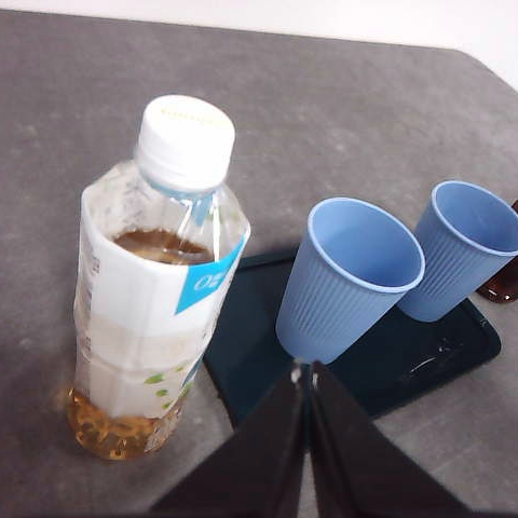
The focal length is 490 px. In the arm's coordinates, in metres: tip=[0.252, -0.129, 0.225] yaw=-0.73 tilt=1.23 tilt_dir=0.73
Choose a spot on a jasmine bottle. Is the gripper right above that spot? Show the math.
Jasmine bottle: at (152, 280)
Where the gripper would land: below the image
Error right in the image ≈ -0.048 m
Error up in the image ≈ 0.054 m
Image right, in the arm's axes = (cos(yaw), sin(yaw)) = (cos(-0.73), sin(-0.73)) = (0.745, -0.667)
Image up, in the arm's axes = (-sin(yaw), cos(yaw)) = (0.667, 0.745)
Move = error right × image right + error up × image up = -0.048 × (0.745, -0.667) + 0.054 × (0.667, 0.745) = (0.000, 0.072) m
Target = tip + move = (0.252, -0.129) + (0.000, 0.072) = (0.252, -0.057) m
Length of the move = √(0.000² + 0.072²) = 0.072 m
Lined up (within 0.02 m)? 0.072 ≥ 0.02, so no
